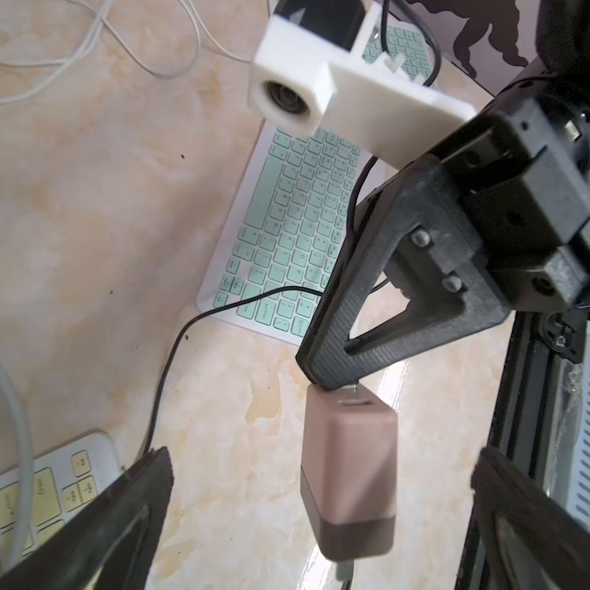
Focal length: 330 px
Q: Would a 50 centimeters advance of the TCP along its approach vector fall short of the mint keyboard near [291, 219]? Write 1 for yes and 0 for no.
A: 0
Q: Tell me the sideways offset of the mint keyboard near [291, 219] relative to the end effector.
A: 2.7 centimeters left
Q: What movement along the gripper's own three axes takes its tips to the small pink charger block near [347, 480]?
A: 0.9 centimeters right / 1.2 centimeters down / 0.5 centimeters forward
